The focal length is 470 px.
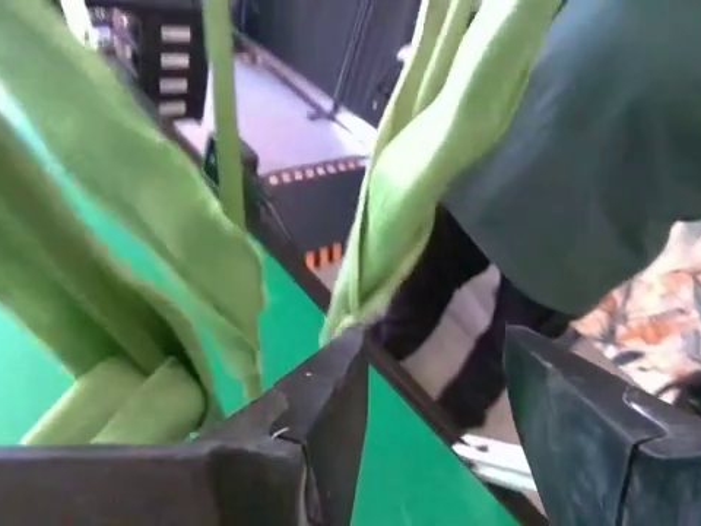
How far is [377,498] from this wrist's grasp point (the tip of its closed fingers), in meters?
0.21

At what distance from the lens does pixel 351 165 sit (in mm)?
2337

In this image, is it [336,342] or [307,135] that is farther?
[307,135]

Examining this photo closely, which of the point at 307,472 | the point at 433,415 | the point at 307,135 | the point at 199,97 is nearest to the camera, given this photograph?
the point at 307,472

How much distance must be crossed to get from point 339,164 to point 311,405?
90.70 inches

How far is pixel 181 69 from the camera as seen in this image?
817 millimetres

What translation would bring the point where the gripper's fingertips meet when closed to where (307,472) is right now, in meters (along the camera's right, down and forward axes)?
(-0.025, 0.005, -0.051)

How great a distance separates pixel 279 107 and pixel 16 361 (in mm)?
2439

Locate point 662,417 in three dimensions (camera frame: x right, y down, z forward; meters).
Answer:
(0.043, 0.021, 0.060)

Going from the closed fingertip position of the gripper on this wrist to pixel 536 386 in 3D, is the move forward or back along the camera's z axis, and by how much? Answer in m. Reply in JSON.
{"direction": "back", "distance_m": 0.026}

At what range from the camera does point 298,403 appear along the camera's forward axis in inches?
2.70

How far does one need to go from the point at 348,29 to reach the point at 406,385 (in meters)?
2.48

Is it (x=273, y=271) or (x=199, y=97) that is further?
(x=199, y=97)

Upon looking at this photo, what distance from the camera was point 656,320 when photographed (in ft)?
5.32

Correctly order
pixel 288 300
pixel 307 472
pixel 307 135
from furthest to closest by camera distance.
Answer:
pixel 307 135 > pixel 288 300 > pixel 307 472

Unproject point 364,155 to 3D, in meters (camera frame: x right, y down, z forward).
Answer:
(0.078, -0.552, 2.449)

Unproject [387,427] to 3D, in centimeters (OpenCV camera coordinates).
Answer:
(2.6, 11.2, 32.0)

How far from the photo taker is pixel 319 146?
2390 mm

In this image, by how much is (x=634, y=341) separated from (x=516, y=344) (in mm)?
1934

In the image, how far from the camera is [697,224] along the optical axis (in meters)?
1.43

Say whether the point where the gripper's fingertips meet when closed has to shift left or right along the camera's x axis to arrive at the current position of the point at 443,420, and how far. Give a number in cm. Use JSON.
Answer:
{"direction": "right", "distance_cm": 4.8}

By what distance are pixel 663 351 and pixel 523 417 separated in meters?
1.94

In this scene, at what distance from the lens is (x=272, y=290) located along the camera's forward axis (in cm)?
38.5

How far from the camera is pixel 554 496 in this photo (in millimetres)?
76

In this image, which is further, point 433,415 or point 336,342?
point 433,415

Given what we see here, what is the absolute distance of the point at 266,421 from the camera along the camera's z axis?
6.4cm

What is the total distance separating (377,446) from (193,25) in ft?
2.43
